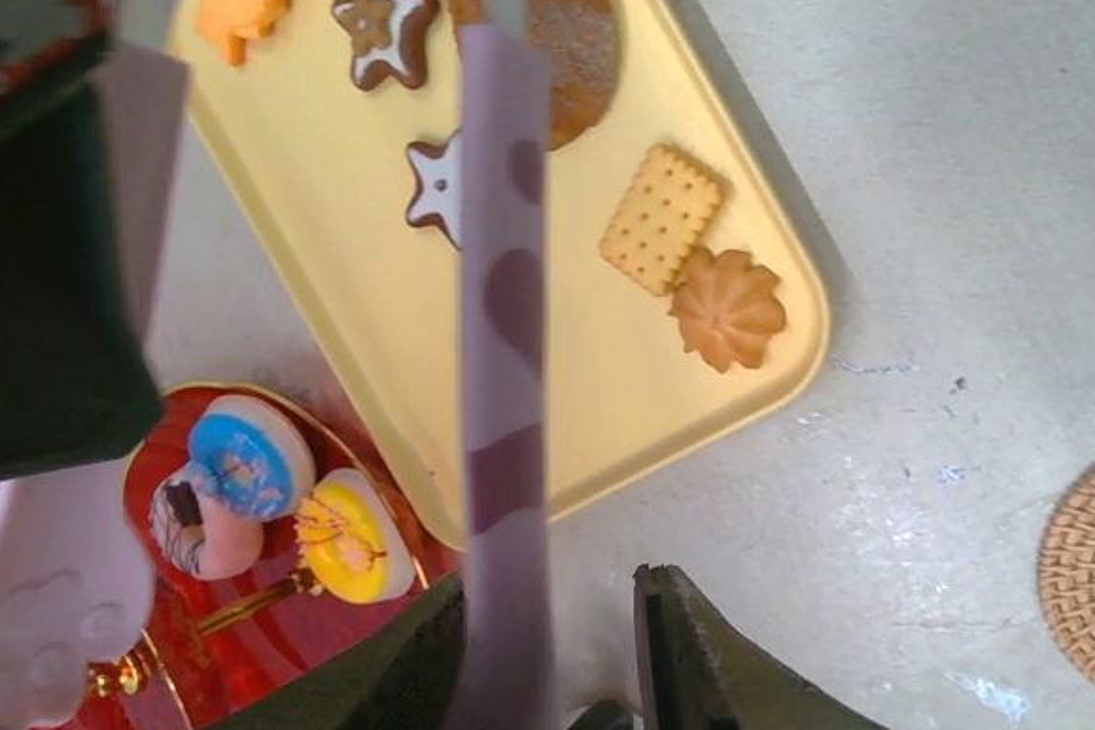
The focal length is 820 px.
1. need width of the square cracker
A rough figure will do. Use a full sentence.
The width across the square cracker works out to 3 centimetres.
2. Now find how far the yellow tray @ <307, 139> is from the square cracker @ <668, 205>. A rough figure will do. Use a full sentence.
The direct distance between the square cracker @ <668, 205> and the yellow tray @ <307, 139> works out to 18 centimetres.
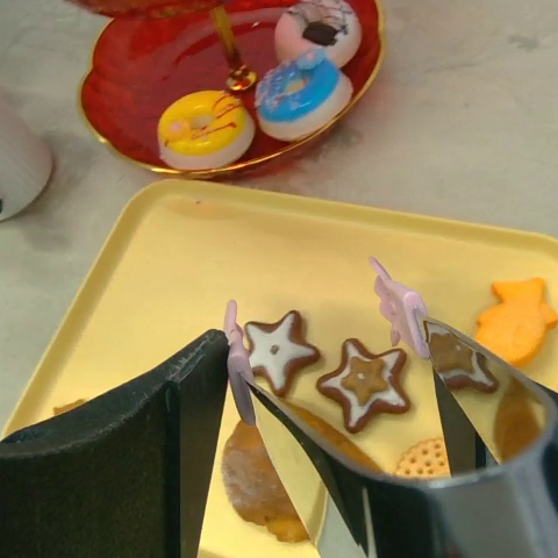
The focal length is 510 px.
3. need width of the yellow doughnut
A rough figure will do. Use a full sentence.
The width across the yellow doughnut works out to 7 centimetres.
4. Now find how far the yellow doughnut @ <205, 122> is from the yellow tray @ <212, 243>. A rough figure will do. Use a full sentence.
The direct distance between the yellow tray @ <212, 243> and the yellow doughnut @ <205, 122> works out to 8 centimetres.
